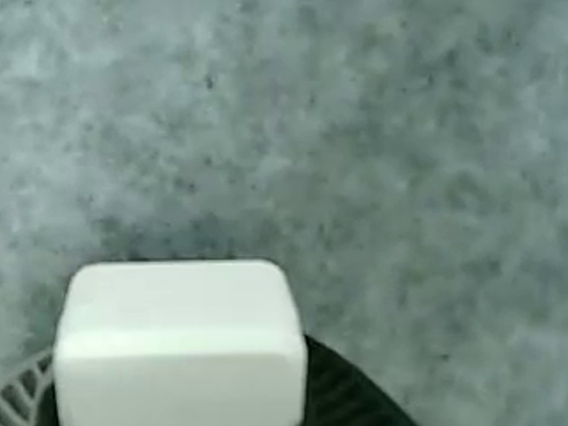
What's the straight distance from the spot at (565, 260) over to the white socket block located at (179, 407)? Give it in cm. 7.8 centimetres
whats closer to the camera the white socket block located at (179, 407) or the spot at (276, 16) The white socket block located at (179, 407)
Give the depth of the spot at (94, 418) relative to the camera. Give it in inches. 3.7 inches
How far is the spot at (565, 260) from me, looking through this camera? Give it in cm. 14.3 centimetres
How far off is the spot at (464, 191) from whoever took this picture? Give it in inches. 5.3 inches
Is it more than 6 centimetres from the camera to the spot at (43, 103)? Yes
